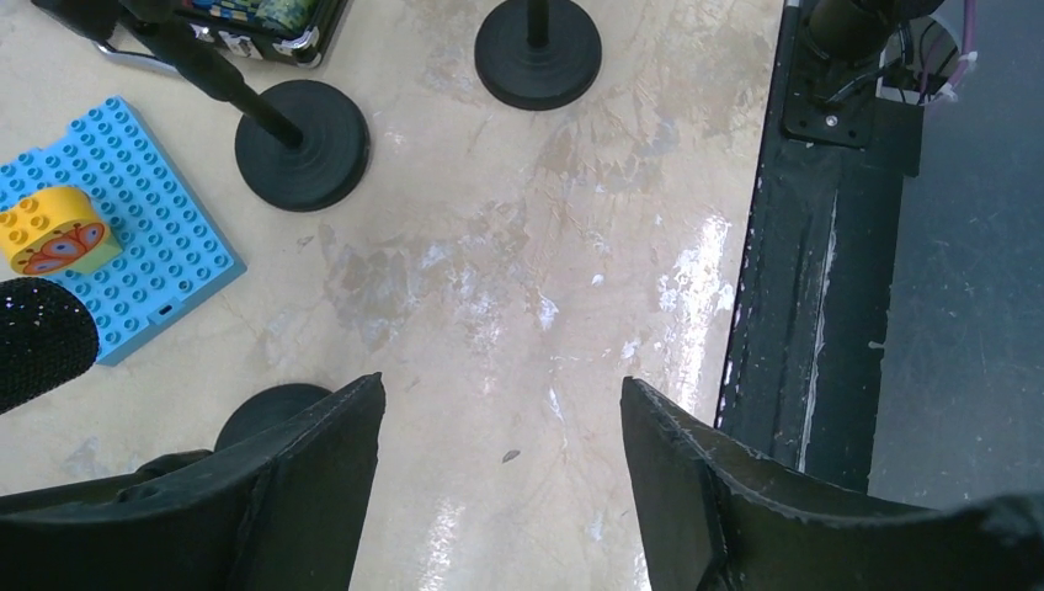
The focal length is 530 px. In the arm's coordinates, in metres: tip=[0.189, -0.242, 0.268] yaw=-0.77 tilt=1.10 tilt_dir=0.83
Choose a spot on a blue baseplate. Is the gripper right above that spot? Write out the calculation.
Blue baseplate: pixel (175, 265)
Where the gripper would land: (535, 420)
Gap right in the picture ≈ -0.277 m
Gap up in the picture ≈ 0.115 m
Picture right, in the arm's axes = (cos(yaw), sin(yaw)) = (cos(-0.77), sin(-0.77)) = (0.718, -0.696)
Picture up, in the arm's axes = (-sin(yaw), cos(yaw)) = (0.696, 0.718)
Move = gap right · picture right + gap up · picture up = -0.277 · (0.718, -0.696) + 0.115 · (0.696, 0.718) = (-0.119, 0.275) m
New position = tip + move = (0.189, -0.242) + (-0.119, 0.275) = (0.070, 0.033) m
Length of the move = √((-0.119)² + 0.275²) = 0.300 m
Lined up (within 0.02 m)? 0.300 ≥ 0.02, so no
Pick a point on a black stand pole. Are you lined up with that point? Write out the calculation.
Black stand pole: pixel (538, 43)
Where the gripper would land: (535, 420)
Gap right in the picture ≈ 0.004 m
Gap up in the picture ≈ 0.308 m
Picture right, in the arm's axes = (cos(yaw), sin(yaw)) = (cos(-0.77), sin(-0.77)) = (0.718, -0.696)
Picture up, in the arm's axes = (-sin(yaw), cos(yaw)) = (0.696, 0.718)
Move = gap right · picture right + gap up · picture up = 0.004 · (0.718, -0.696) + 0.308 · (0.696, 0.718) = (0.217, 0.218) m
New position = tip + move = (0.189, -0.242) + (0.217, 0.218) = (0.406, -0.024) m
Length of the move = √(0.217² + 0.218²) = 0.308 m
Lined up (within 0.02 m)? 0.308 ≥ 0.02, so no
